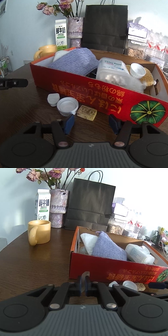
Any idea how far the white tub at [111, 72] is from the wide white cap at [67, 106]? A rough figure will do. -> ~0.10 m.
Where along the depth axis is the tan block at [87, 112], counting from the camera? A rough figure will do. -> ~0.16 m.
How far into the scene is the red cardboard box at [104, 98], counting from the camera? A rough figure will do. -> ~0.15 m.
How far is the blue-grey pouch at [77, 62] away from the surface at [22, 125]? A rough figure will do. -> ~0.19 m.
Compare the depth of the seed jar at [135, 51] and the wide white cap at [67, 106]; which is closer to the camera? -> The wide white cap.
Depth estimate for the white tub at [111, 72], please. A rough figure will do. -> ~0.16 m.
I need to know: is the surface at [155, 91] over 0.41 m from the camera? Reply YES or NO. -> NO.
